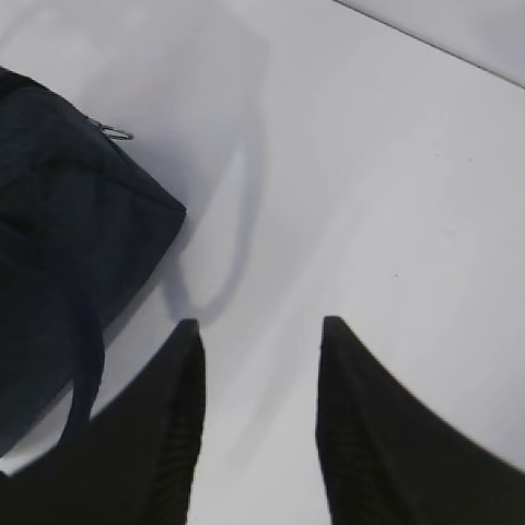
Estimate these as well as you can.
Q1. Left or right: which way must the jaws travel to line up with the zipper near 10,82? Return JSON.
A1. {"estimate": "left"}

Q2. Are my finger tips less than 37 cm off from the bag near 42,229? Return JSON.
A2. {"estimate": true}

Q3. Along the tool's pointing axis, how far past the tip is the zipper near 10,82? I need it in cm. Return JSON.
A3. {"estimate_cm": 18.5}

